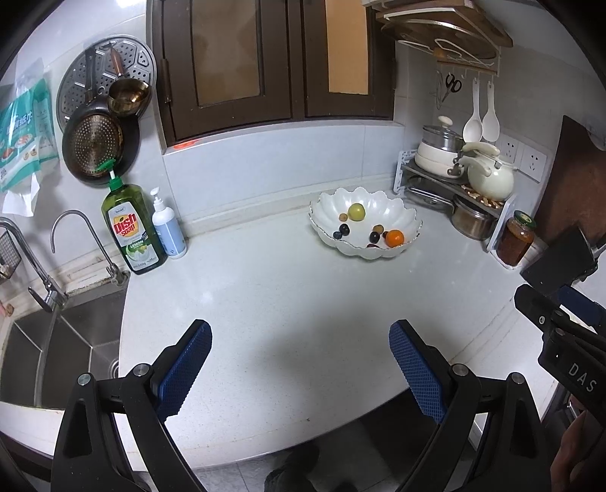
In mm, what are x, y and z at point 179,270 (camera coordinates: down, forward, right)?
(32, 510, -292)

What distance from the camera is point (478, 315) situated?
1.219 ft

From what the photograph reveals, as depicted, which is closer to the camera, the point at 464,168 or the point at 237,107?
the point at 237,107

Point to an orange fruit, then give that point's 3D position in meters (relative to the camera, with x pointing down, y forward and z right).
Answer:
(395,237), at (-0.044, 0.511, 0.221)

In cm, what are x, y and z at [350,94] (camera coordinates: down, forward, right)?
(-52.4, 60.5, 16.1)

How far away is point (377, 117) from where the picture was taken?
68.9 cm

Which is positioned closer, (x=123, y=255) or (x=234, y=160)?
(x=123, y=255)

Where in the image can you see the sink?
[57,348]

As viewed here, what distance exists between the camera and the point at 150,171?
0.466 m

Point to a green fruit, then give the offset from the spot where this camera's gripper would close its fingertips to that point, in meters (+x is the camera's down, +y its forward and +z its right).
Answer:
[356,211], offset (-0.155, 0.465, 0.148)

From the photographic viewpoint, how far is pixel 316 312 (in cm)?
41.5

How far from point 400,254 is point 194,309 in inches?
18.81

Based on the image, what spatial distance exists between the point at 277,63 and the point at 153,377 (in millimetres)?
705

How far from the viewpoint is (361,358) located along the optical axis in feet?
1.111

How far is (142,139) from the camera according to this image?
41.0cm

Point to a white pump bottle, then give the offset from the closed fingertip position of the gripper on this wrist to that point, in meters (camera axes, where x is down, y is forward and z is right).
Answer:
(169, 231), offset (-0.095, 0.357, -0.311)

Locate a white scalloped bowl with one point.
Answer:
(402, 212)

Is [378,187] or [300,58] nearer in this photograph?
[300,58]

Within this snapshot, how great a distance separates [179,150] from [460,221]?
31.67 inches

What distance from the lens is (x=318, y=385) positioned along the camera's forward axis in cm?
30.9

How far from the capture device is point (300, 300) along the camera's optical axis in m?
0.436

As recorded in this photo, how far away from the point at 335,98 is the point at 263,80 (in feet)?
0.760
